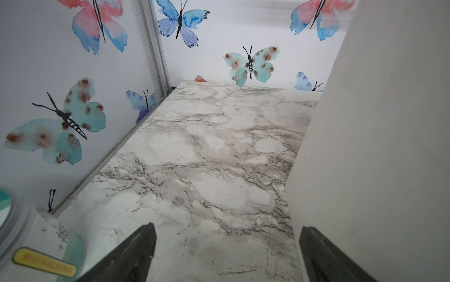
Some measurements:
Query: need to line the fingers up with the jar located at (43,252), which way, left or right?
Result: left
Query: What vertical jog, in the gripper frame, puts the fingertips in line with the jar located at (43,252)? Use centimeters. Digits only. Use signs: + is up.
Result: -4
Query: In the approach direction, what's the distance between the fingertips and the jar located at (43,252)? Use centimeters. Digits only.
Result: 1
